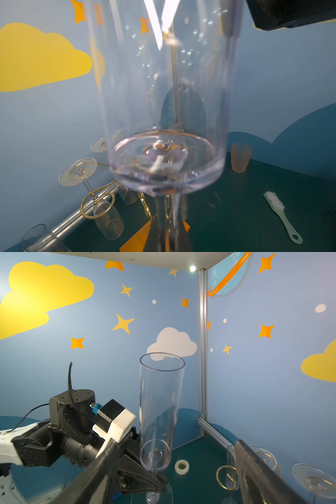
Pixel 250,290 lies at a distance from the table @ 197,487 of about 32.0 inches.
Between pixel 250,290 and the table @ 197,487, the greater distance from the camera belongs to the table @ 197,487.
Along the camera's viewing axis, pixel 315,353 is 15.5 inches out.
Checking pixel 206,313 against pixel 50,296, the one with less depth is pixel 50,296.
